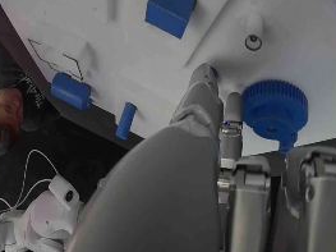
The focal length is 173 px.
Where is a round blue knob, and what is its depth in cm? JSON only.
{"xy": [275, 107], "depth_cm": 11.5}
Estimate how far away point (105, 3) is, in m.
0.097
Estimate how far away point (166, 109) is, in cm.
19.8
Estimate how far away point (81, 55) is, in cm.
15.2
